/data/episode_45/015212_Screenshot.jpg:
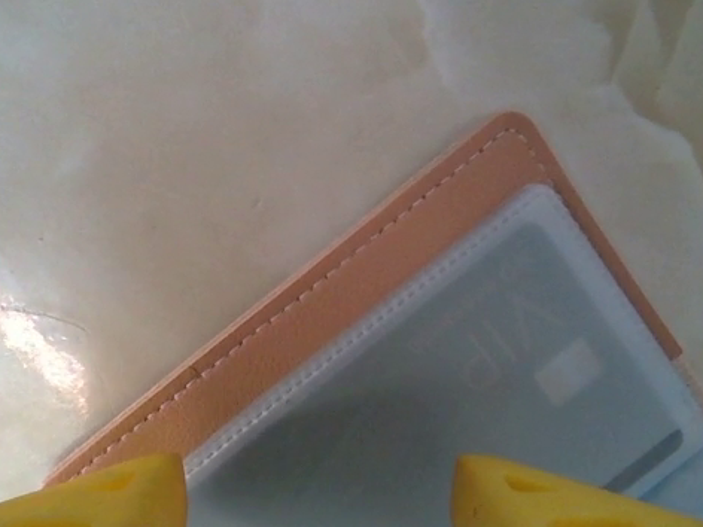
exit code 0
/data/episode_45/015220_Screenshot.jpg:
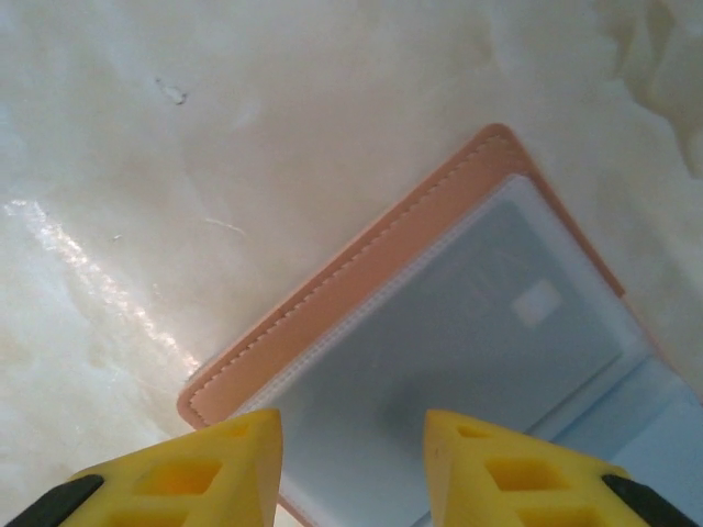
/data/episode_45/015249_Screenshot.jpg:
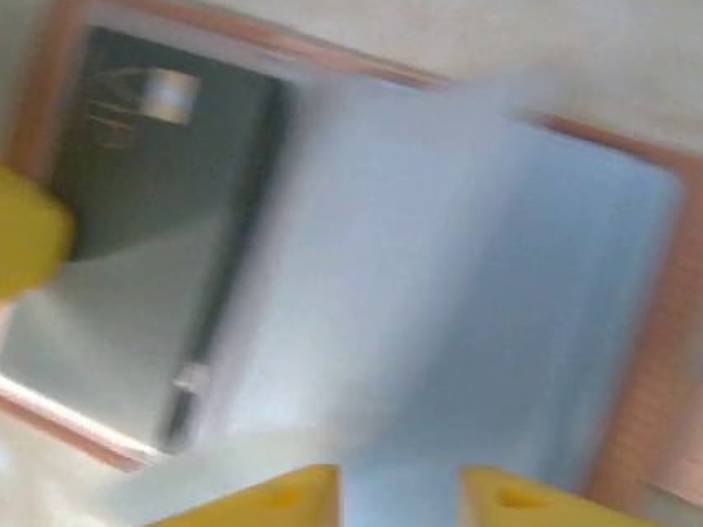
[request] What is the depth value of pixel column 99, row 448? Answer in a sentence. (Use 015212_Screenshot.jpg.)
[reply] The camera is separated from pixel column 99, row 448 by 0.099 metres.
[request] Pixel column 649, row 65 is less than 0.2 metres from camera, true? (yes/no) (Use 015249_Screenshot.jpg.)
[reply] Yes
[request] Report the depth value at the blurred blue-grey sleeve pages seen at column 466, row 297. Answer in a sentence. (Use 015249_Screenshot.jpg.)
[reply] The blurred blue-grey sleeve pages seen at column 466, row 297 sits 0.126 metres from the camera.
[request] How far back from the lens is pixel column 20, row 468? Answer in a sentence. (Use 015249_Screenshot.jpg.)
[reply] Along the camera's viewing axis, pixel column 20, row 468 is 0.161 metres out.
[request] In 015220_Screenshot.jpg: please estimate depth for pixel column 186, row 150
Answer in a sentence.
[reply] Pixel column 186, row 150 has a depth from the camera of 0.101 metres.
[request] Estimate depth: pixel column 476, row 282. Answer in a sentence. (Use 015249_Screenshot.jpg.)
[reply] Measured from the camera, pixel column 476, row 282 is 0.126 metres away.
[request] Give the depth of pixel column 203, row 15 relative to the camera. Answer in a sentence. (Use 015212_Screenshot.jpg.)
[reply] Measured from the camera, pixel column 203, row 15 is 0.093 metres away.
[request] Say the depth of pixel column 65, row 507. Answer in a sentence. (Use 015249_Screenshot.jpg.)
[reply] Pixel column 65, row 507 lies at roughly 0.157 metres from the camera.
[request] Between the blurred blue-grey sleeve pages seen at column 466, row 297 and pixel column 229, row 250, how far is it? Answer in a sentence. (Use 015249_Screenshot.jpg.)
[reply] In the real scene, pixel column 229, row 250 and the blurred blue-grey sleeve pages seen at column 466, row 297 are separated by 0.052 metres, point to point.
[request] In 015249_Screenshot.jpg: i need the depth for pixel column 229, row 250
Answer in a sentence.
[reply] Relative to the camera, pixel column 229, row 250 sits at a depth of 0.141 metres.
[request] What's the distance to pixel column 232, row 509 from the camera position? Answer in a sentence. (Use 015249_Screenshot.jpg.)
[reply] Pixel column 232, row 509 lies at roughly 0.077 metres from the camera.
